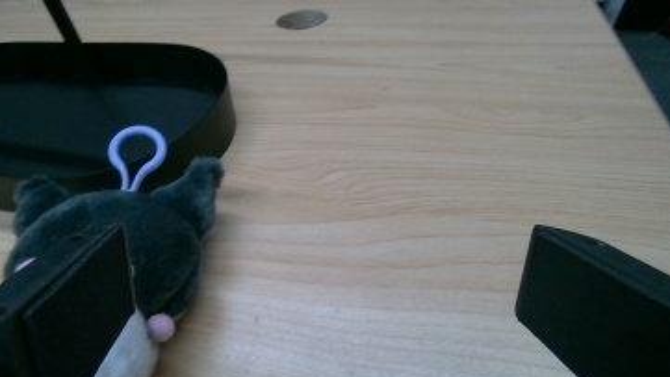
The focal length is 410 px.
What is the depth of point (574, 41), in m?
0.300
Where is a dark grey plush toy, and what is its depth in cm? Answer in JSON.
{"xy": [167, 216], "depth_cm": 15.9}
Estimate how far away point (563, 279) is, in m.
0.078
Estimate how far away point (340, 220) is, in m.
0.198
